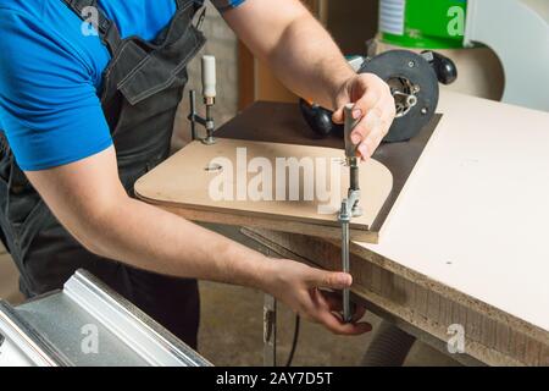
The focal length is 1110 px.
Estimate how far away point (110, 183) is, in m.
1.66
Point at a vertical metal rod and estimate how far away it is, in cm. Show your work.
Location: (345, 270)
Edges: (344, 222), (347, 321)
Size in pixels = sqrt((347 - 344)^2 + (321 - 222)^2) = 99 px
Real size: about 14.3 cm
Distance = focal length * real size / size in pixels = 1110 * 14.3 / 99 = 160.3 cm
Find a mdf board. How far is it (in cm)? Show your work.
Location: (267, 187)
Edges: (140, 180), (387, 197)
Size in pixels = sqrt((387 - 140)^2 + (197 - 180)^2) = 248 px
Real size: about 38.8 cm
Distance = focal length * real size / size in pixels = 1110 * 38.8 / 248 = 173.7 cm
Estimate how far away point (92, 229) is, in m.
1.67
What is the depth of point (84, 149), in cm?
163.1
